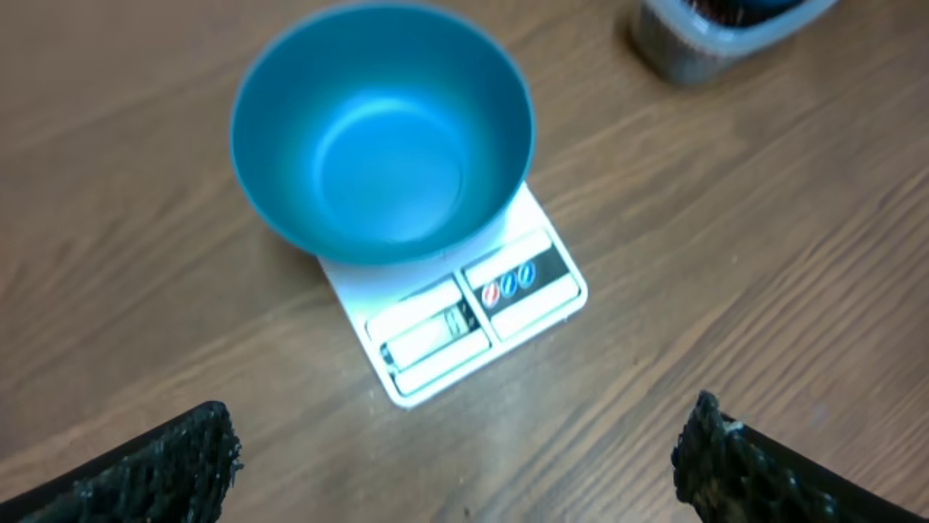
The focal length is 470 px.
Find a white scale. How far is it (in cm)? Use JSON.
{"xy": [443, 311], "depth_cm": 31.4}
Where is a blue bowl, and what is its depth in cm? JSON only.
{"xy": [382, 138], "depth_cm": 33.0}
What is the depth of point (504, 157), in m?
0.303
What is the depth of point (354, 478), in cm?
29.7
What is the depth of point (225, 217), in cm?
34.4
